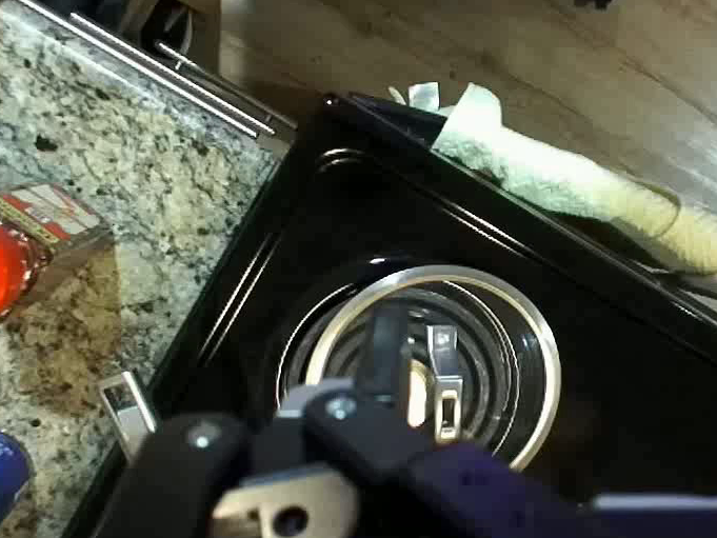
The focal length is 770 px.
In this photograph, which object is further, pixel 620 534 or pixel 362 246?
pixel 362 246

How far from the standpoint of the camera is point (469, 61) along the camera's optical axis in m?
1.41

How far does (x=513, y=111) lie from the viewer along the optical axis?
1.43 metres

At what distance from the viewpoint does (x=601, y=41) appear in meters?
1.40

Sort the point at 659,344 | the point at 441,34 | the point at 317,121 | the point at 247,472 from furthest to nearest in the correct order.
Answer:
the point at 441,34 → the point at 659,344 → the point at 317,121 → the point at 247,472

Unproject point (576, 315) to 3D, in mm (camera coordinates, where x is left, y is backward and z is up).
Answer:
(-153, -530, -33)

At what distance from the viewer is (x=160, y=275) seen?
57.9 centimetres

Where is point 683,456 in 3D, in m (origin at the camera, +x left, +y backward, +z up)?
(-0.244, -0.555, -0.142)

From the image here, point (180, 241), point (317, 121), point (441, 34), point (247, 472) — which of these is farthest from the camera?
point (441, 34)

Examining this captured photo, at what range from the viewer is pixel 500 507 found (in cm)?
8.6

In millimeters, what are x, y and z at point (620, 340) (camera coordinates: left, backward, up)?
(-187, -534, -52)

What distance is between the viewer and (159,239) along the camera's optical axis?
574 mm

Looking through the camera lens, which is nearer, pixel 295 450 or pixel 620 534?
pixel 620 534

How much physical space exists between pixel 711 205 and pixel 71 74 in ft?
4.18

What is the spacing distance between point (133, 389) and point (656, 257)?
408 mm

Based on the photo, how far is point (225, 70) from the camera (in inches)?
56.09

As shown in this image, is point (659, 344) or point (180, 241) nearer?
point (659, 344)

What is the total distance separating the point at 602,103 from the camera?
4.659ft

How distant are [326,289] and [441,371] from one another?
0.10m

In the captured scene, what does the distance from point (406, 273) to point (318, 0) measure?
1016mm

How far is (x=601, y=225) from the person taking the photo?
1.988 feet

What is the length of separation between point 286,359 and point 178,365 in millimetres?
68

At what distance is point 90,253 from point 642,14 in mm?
1187
